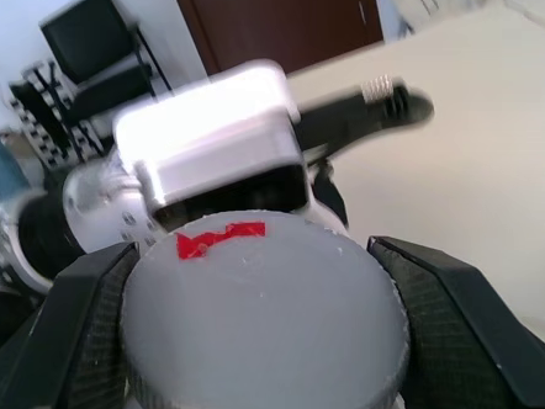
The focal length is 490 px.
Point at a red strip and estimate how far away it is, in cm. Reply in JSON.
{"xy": [194, 248], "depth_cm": 9.2}
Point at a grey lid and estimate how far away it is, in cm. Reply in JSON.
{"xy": [268, 341], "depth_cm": 7.6}
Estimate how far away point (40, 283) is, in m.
0.275
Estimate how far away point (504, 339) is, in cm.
6.2
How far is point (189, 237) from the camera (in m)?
0.095
